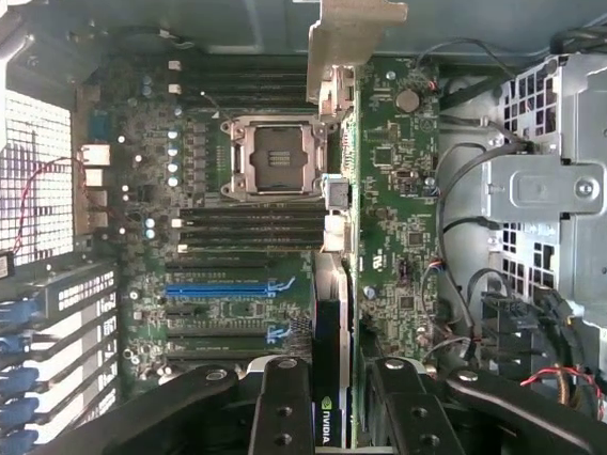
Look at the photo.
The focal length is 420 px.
### Is the CPU socket's width under 100 mm? (Y/N)
Y.

### How wide is the silver bracket at pixel (527, 187), for grasping purposes in millimeters?
48 mm.

### Determine whether the CPU socket or the silver bracket at pixel (527, 187) is closer to the camera.
The silver bracket.

### Along whichever side is longest, how long is the silver bracket at pixel (527, 187) in millimeters?
91 mm.

